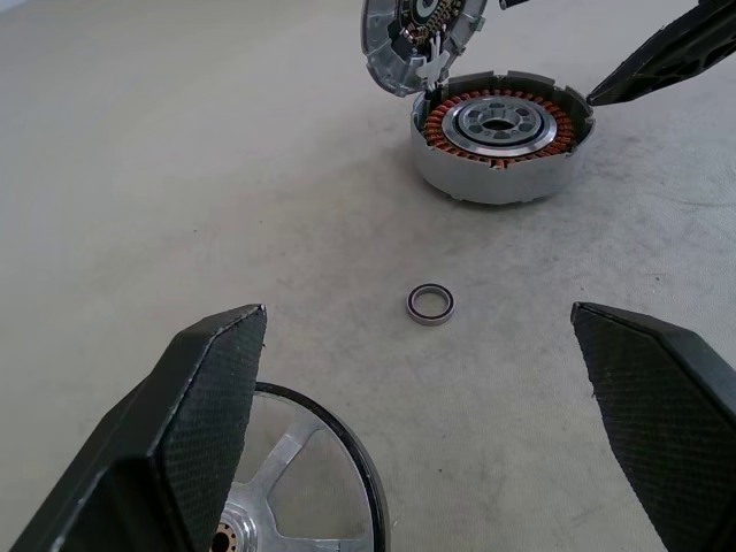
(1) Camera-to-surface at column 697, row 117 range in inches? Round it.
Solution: 9 inches
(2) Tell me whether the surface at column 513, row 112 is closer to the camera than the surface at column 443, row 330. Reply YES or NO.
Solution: NO
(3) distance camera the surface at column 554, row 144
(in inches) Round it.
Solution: 8 inches
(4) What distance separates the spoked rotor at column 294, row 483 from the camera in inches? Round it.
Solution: 5 inches
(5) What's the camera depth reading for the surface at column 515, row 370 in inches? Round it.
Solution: 6 inches
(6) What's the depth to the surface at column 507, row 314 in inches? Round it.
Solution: 7 inches
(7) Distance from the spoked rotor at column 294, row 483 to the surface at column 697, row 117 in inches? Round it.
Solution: 11 inches
